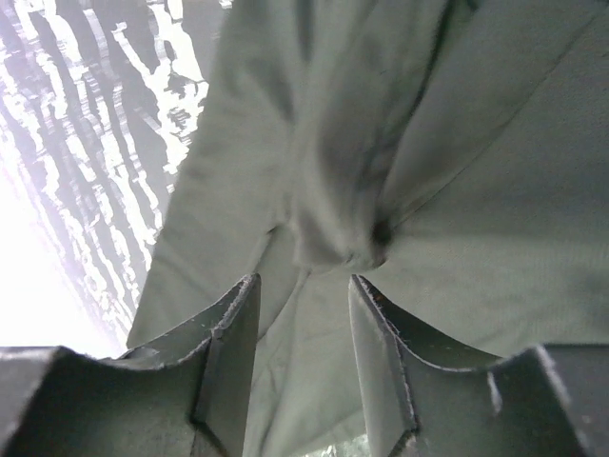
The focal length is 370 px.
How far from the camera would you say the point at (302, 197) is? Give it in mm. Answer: The camera is 217 mm from the point at (302, 197).
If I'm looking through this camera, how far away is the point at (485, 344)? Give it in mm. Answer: Close to 191 mm.
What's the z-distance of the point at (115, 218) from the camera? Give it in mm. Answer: About 378 mm from the camera.
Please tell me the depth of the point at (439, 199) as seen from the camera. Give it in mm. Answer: Approximately 172 mm.
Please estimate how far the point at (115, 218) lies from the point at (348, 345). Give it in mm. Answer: About 272 mm apart.
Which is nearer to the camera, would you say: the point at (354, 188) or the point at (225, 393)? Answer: That would be the point at (225, 393).
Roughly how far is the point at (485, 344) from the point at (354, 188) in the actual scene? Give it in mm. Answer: ~105 mm
